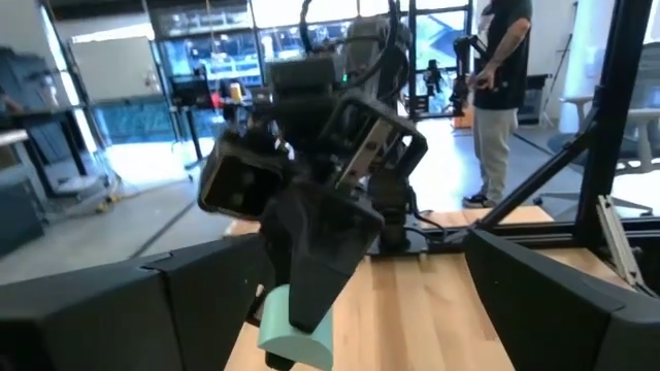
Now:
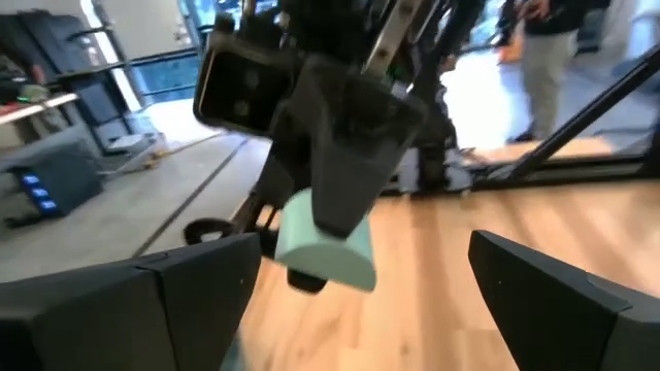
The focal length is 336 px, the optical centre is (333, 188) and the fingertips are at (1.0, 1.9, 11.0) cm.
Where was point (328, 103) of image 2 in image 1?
[308, 217]
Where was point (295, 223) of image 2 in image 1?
[274, 316]
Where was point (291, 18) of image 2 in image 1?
[284, 131]
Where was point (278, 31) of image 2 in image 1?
[273, 138]
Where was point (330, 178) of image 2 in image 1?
[304, 282]
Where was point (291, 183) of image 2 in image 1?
[273, 273]
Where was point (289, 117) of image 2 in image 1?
[276, 216]
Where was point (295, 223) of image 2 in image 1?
[274, 316]
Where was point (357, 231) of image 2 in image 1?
[321, 324]
